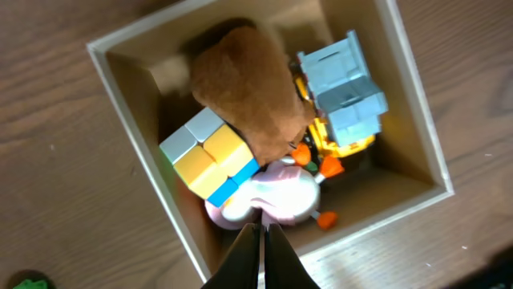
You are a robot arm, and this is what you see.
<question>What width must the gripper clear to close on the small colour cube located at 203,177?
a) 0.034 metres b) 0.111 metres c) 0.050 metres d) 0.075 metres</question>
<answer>a)</answer>
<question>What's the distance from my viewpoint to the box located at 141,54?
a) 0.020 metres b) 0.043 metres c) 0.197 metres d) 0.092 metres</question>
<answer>c)</answer>
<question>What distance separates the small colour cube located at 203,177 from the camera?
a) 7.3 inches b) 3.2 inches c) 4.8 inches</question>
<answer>a)</answer>
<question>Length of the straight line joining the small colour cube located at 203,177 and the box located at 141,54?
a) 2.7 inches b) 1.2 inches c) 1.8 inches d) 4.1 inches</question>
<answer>d)</answer>
